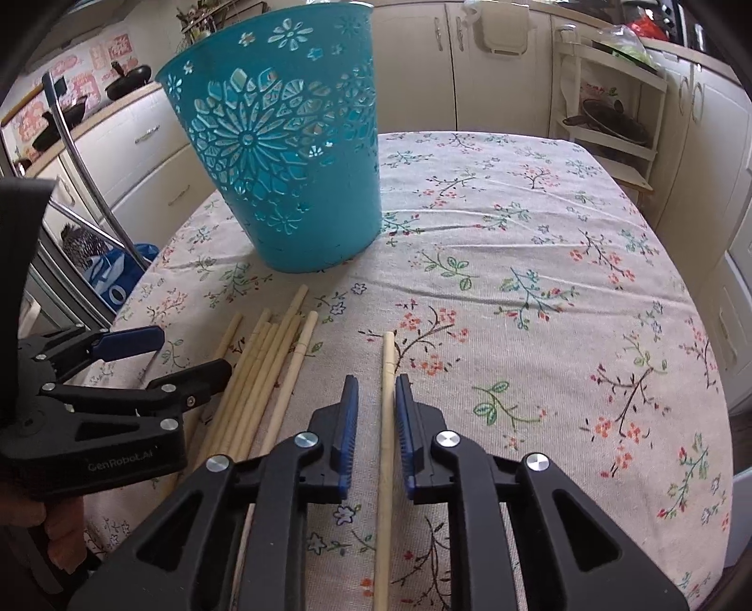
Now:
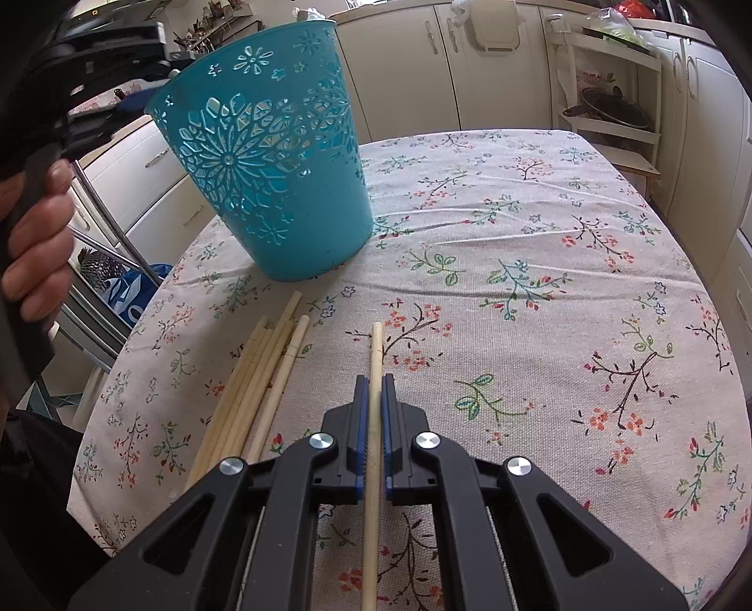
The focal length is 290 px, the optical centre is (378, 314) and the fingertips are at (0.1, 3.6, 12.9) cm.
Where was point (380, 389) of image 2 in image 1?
[394, 391]
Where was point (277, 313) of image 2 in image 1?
[281, 306]
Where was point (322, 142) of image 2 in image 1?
[349, 131]
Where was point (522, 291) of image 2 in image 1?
[534, 301]
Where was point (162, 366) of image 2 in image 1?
[152, 357]
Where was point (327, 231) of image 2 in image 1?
[340, 224]
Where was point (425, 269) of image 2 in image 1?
[438, 271]
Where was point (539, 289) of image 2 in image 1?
[550, 301]
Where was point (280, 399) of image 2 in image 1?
[289, 399]
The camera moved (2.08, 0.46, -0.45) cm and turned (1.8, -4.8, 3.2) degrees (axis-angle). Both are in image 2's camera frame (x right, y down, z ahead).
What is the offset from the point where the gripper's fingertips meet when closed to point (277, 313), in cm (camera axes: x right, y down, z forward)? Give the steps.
In image 1: (281, 306)
Lens distortion: small
Without the rotation = (281, 306) rotated by (-1.8, 4.8, -3.2) degrees = (307, 320)
Shift in x = 307 − 277 = 30 px
Pixels from centre = 307 − 378 = -71 px
Depth = (focal length × move right − pixels from centre × move ahead) ÷ shift = (290 × 2.08 − (-71) × (-0.45)) ÷ 30 = (603.2 − 31.95) ÷ 30 = 571.25 ÷ 30 = 19.0 cm
Right of the camera ≈ -6.9 cm
Down from the camera ≈ -0.1 cm
Offset = (right, down, depth) − fingertips = (-6.9, -0.1, 19.0) − (0.1, 3.6, 12.9) = (-7.0, -3.7, 6.1) cm
Between the fingers? no
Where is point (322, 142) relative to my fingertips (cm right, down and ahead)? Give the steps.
In image 1: (349, 131)
Lens distortion: large, but it mostly cancels out here
Without the rotation = (349, 131) rotated by (-1.8, 4.8, -3.2) degrees = (364, 146)
Shift in x = 364 − 322 = 42 px
Pixels from centre = 364 − 378 = -14 px
Depth = (focal length × move right − pixels from centre × move ahead) ÷ shift = (290 × 2.08 − (-14) × (-0.45)) ÷ 42 = (603.2 − 6.3) ÷ 42 = 596.9 ÷ 42 = 14.2 cm
Right of the camera ≈ -3.2 cm
Down from the camera ≈ -9.9 cm
Offset = (right, down, depth) − fingertips = (-3.2, -9.9, 14.2) − (0.1, 3.6, 12.9) = (-3.3, -13.5, 1.3) cm
Between the fingers? no
